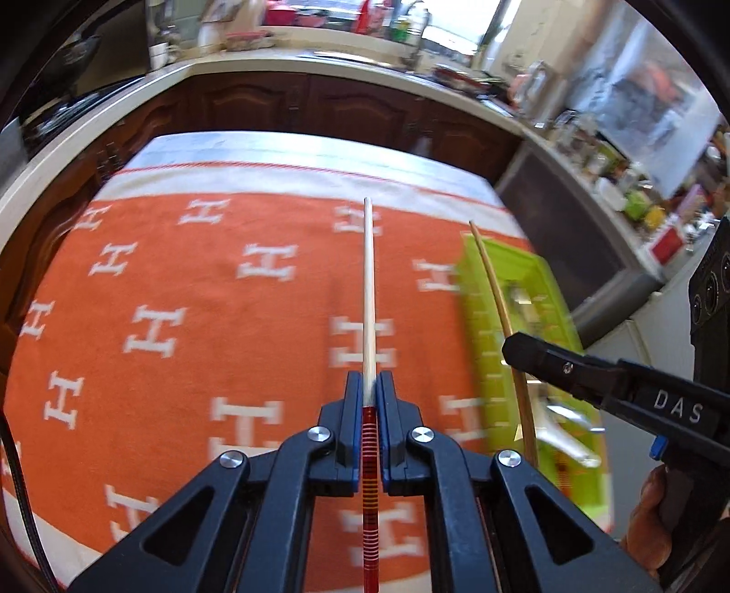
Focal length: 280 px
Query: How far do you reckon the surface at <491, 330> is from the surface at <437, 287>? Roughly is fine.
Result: 8 cm.
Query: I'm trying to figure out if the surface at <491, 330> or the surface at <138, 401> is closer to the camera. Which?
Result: The surface at <138, 401>.
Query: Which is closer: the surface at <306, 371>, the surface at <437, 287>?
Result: The surface at <306, 371>.
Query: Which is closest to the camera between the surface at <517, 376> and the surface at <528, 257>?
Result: The surface at <517, 376>.
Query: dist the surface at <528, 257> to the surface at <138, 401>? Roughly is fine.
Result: 41 cm.
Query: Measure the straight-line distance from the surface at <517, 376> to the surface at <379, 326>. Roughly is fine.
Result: 13 cm.
